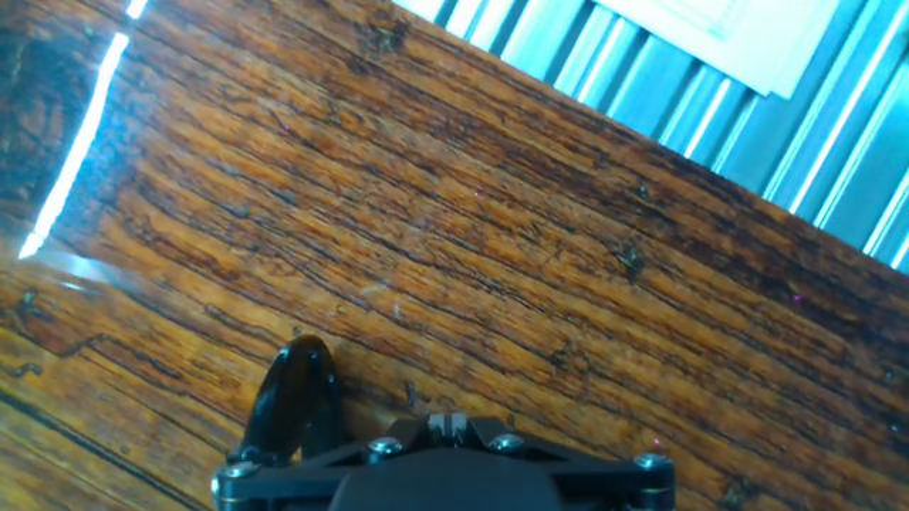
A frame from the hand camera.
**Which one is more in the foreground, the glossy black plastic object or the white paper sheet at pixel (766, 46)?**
glossy black plastic object

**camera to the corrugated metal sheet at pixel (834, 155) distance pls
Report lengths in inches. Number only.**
16.7

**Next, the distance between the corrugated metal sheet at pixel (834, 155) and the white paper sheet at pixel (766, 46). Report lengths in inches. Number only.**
3.4

